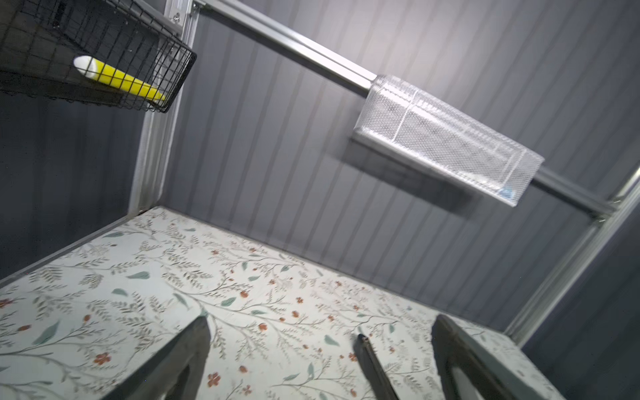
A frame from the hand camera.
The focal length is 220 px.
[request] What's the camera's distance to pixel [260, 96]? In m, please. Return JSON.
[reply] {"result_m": 0.542}
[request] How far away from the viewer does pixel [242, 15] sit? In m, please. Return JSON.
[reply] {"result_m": 0.476}
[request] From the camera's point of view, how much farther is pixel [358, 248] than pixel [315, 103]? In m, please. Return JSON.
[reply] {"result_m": 0.118}
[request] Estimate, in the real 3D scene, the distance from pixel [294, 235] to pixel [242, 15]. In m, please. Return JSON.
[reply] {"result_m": 0.503}
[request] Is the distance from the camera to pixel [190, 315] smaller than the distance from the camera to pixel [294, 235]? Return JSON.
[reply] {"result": true}
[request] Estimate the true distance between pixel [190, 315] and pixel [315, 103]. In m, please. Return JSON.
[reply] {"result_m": 0.477}
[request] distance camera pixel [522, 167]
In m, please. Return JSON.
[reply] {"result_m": 0.485}
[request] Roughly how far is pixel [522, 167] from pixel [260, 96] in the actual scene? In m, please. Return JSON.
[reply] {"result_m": 0.608}
